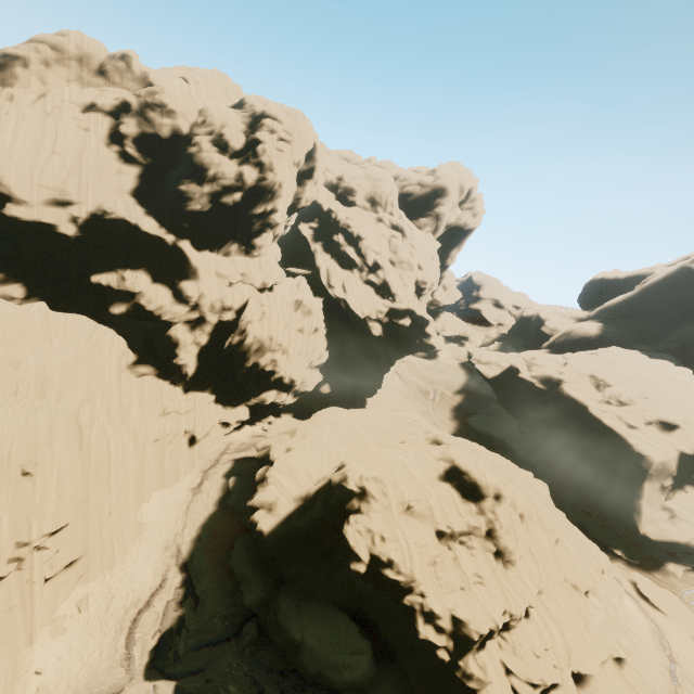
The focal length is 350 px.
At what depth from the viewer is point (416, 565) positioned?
61.8 ft

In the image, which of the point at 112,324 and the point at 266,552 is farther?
the point at 112,324

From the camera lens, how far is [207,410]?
38469 millimetres

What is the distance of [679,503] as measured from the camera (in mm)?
36781

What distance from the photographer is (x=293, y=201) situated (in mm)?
46438

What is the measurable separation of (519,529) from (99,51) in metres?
61.8

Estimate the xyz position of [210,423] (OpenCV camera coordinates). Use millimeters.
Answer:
(-14879, 8358, 37938)

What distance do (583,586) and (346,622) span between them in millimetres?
18632

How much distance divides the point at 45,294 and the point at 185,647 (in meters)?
33.5

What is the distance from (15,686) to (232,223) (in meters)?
38.0

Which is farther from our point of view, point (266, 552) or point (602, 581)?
point (602, 581)

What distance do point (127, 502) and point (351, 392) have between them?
3576 centimetres

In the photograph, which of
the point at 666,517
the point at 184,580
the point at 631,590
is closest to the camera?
the point at 184,580

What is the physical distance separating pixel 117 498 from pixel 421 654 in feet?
73.2

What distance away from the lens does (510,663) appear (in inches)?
732

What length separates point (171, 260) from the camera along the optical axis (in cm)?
3722

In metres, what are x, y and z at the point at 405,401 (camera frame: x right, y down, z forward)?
(12.59, 11.89, 75.31)

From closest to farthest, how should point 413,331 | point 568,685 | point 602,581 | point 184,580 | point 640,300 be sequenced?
point 568,685, point 184,580, point 602,581, point 413,331, point 640,300

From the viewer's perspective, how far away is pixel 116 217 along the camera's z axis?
34.4m

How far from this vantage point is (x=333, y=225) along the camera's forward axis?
6203cm

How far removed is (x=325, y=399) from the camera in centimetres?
5509

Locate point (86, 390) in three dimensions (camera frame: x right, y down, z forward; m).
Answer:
(-20.93, 3.52, 27.84)

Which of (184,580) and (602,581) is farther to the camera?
(602,581)
